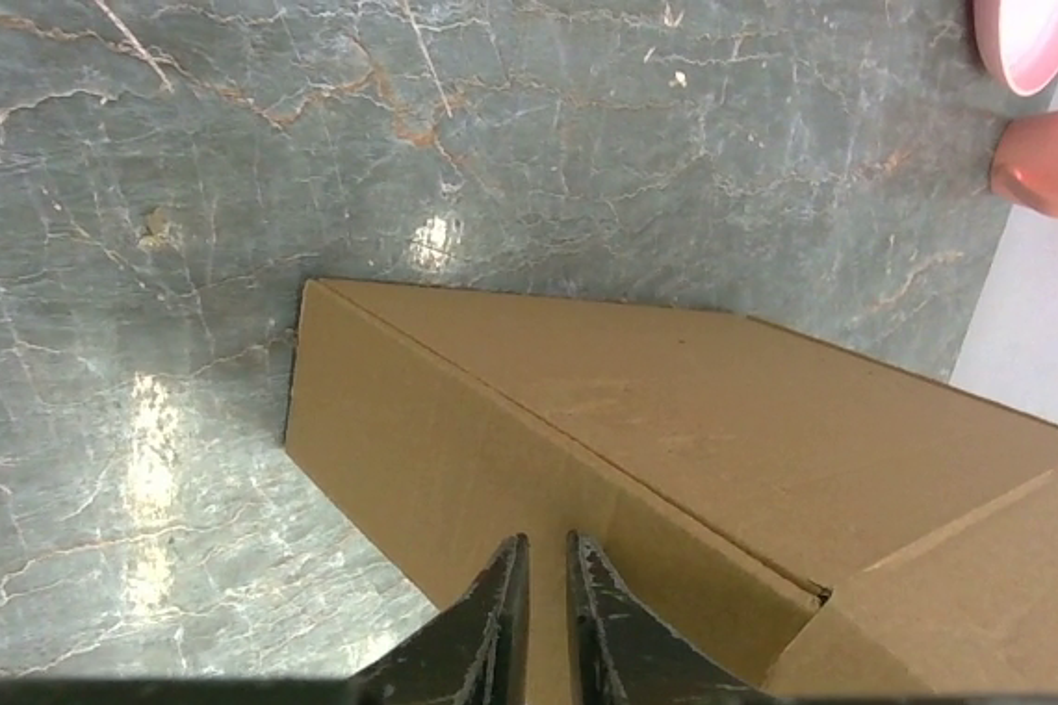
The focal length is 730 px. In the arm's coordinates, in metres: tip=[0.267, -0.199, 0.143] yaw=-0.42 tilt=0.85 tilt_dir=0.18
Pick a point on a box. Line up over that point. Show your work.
Box: pixel (839, 520)
Going straight down, the gripper lands at: (273, 380)
Offset right in the picture ≈ 0.044 m
Offset up in the picture ≈ 0.003 m
Picture right, in the arm's axes = (cos(yaw), sin(yaw)) = (cos(-0.42), sin(-0.42)) = (0.913, -0.408)
Picture up, in the arm's axes = (-sin(yaw), cos(yaw)) = (0.408, 0.913)
Move = offset right · picture right + offset up · picture up = 0.044 · (0.913, -0.408) + 0.003 · (0.408, 0.913) = (0.041, -0.015) m
New position = tip + move = (0.267, -0.199) + (0.041, -0.015) = (0.308, -0.214) m
Distance to move = √(0.041² + (-0.015)²) = 0.044 m
Lined up before moving (within 0.02 m)? 0.044 ≥ 0.02, so no
